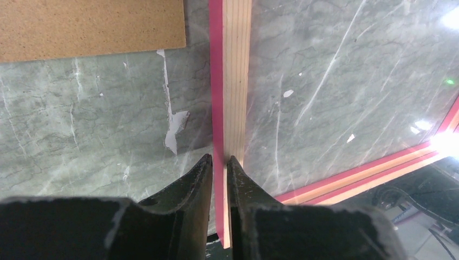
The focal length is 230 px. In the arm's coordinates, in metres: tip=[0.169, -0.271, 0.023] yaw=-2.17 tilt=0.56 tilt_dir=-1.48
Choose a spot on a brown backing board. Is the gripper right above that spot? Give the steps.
Brown backing board: pixel (51, 29)
Where the gripper would land: (211, 147)
Gap right in the image ≈ -0.067 m
Gap up in the image ≈ 0.079 m
Image right, in the arm's axes = (cos(yaw), sin(yaw)) = (cos(-2.17), sin(-2.17)) = (-0.564, -0.826)
Image up, in the arm's axes = (-sin(yaw), cos(yaw)) = (0.826, -0.564)
Move = gap right × image right + gap up × image up = -0.067 × (-0.564, -0.826) + 0.079 × (0.826, -0.564) = (0.103, 0.011) m
New position = tip + move = (0.169, -0.271) + (0.103, 0.011) = (0.272, -0.260) m
Distance to move = √(0.103² + 0.011²) = 0.104 m
Lined up (within 0.02 m)? 0.104 ≥ 0.02, so no
